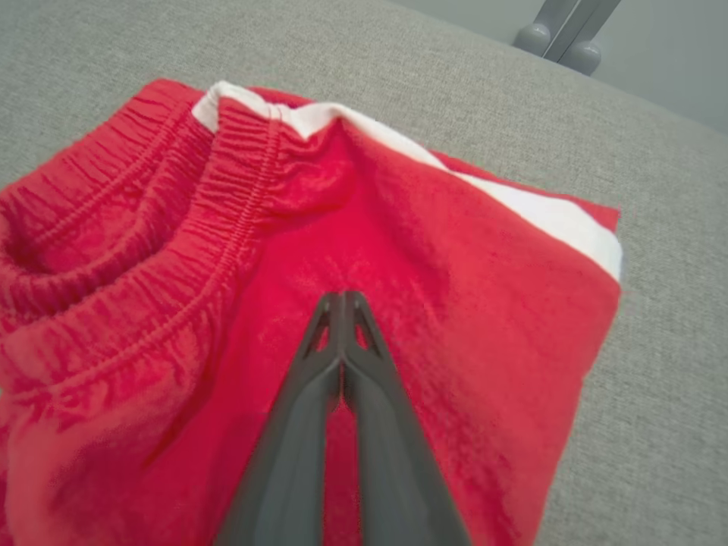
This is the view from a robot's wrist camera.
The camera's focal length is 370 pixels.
Query: camera to the spot at (223, 108) longer than camera to the spot at (244, 33)? Answer yes or no.
Result: No.
Query: Depth estimate for the spot at (458, 129), please.
Result: About 191 millimeters.
Query: Which has the lower depth value, the spot at (453, 52) or the spot at (280, 247)?
Result: The spot at (280, 247).
Query: Can you see whether the spot at (560, 92) or the spot at (702, 295) is farther from the camera?
Result: The spot at (560, 92).
Query: how far apart the spot at (702, 295) and the spot at (223, 108)
Result: About 211 millimeters.
